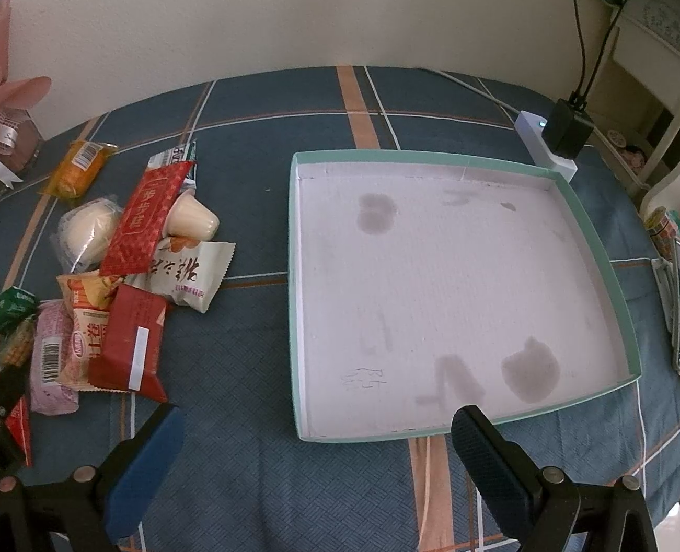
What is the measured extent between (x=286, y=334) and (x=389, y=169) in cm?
17.9

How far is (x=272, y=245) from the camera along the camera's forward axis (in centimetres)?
25.7

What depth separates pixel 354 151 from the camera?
0.892 ft

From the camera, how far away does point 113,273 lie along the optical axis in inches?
8.26

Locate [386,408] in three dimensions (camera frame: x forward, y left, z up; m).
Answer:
(0.194, -0.031, -0.084)

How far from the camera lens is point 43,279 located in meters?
0.236

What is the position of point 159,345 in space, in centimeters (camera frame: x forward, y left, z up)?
(19.3, 12.4, -4.6)

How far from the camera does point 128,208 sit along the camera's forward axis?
237 millimetres

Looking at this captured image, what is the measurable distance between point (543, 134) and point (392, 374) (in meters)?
0.355

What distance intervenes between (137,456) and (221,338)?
157 millimetres

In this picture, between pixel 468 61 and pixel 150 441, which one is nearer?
pixel 150 441

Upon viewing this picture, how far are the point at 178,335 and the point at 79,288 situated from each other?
0.299 feet

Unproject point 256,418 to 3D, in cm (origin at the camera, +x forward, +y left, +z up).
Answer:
(18.8, 5.3, -9.1)

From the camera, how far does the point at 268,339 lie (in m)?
0.216

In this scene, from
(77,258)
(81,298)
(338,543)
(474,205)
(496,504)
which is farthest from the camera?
(474,205)

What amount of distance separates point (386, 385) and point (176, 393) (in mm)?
145

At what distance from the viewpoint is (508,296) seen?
0.238 metres

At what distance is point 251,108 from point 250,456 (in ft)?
1.273

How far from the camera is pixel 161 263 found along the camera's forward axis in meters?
0.227

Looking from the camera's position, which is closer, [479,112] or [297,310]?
[297,310]

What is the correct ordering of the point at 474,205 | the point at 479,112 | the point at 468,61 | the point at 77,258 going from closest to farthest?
the point at 77,258
the point at 474,205
the point at 479,112
the point at 468,61

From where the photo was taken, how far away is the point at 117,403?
18.3 centimetres

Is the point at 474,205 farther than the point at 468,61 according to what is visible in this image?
No
